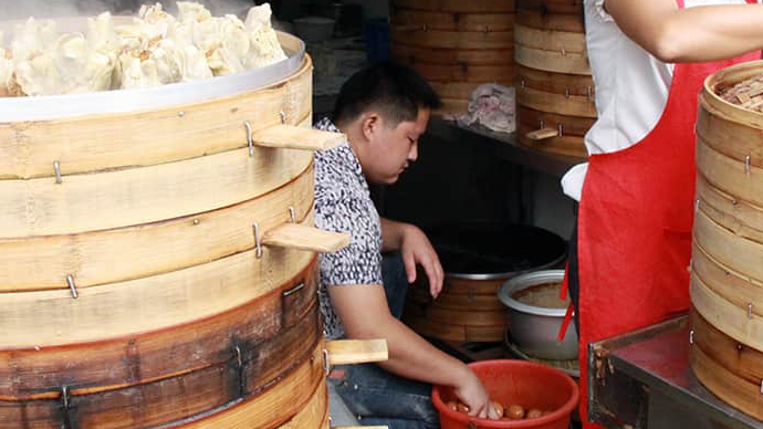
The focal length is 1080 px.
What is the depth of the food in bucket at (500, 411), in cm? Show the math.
Edges: (450, 408), (542, 413)
Physical size ≈ 31.8 cm
Size in the image = √((542 - 450)² + (413 - 408)²) = 92 px
Depth = focal length × physical size / size in the image = 1080 × 31.8 / 92 = 373.3 cm
